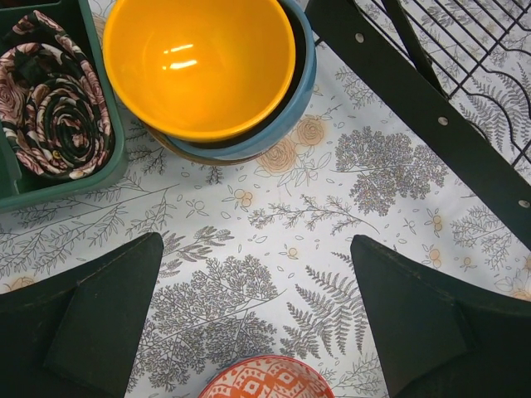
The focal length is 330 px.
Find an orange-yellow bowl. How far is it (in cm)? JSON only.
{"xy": [202, 68], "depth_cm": 21.7}
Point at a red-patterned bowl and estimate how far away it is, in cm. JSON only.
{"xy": [268, 376], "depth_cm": 27.4}
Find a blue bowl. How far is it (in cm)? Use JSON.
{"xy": [253, 143], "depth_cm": 19.2}
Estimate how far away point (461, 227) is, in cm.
34.6
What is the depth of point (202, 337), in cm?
27.5
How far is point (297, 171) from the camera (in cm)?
30.5
